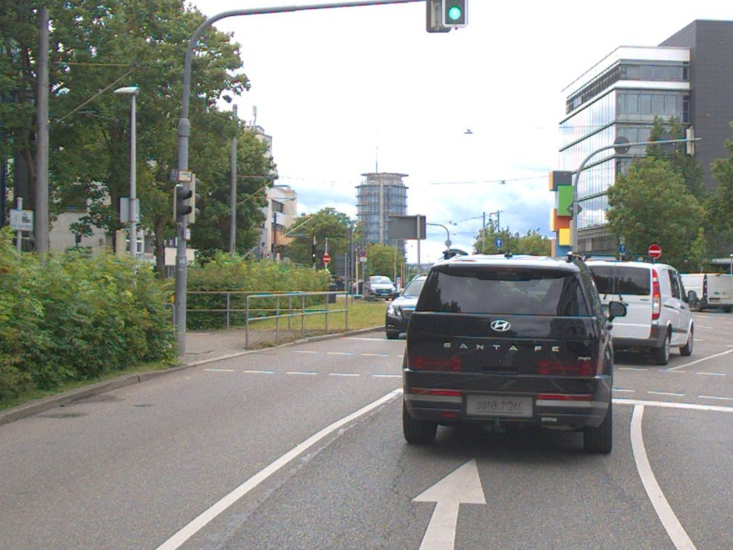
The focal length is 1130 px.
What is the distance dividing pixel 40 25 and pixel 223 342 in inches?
669

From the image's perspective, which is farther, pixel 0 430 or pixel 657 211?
pixel 657 211

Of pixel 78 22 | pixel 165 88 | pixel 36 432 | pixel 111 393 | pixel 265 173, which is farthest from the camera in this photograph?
pixel 265 173

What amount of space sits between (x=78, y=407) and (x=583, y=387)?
7009 millimetres

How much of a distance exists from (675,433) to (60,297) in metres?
7.72

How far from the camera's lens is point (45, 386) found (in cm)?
1446

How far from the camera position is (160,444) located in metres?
10.6

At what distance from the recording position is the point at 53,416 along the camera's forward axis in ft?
42.6

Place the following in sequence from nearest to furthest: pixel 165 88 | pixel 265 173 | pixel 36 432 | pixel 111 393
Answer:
pixel 36 432 < pixel 111 393 < pixel 165 88 < pixel 265 173

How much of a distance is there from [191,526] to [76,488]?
189cm

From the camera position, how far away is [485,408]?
911 centimetres

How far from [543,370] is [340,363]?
1082 centimetres

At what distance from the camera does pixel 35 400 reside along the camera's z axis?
1347cm

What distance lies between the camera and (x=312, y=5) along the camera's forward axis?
19.7 m

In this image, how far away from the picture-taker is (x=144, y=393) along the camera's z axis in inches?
598

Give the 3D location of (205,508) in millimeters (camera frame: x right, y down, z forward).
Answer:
(-1068, 1485, 7691)

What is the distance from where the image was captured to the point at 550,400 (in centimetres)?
903

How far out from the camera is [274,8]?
19.9 m

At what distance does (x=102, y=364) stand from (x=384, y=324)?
15743 mm

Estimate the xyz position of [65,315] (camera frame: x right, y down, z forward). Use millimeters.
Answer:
(-3762, 486, 14593)

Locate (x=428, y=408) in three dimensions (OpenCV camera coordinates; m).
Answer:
(0.51, 1.04, 9.23)

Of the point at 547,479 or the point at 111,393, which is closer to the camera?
the point at 547,479

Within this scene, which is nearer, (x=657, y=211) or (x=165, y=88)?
(x=165, y=88)
